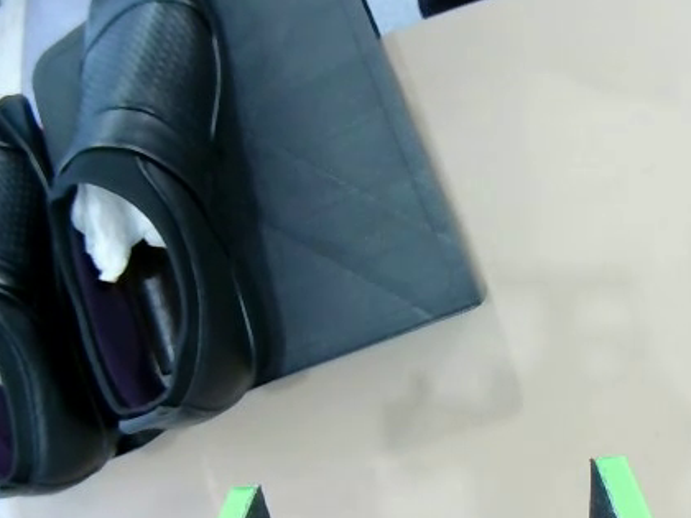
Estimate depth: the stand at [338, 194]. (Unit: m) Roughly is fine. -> Approximately 0.31 meters.
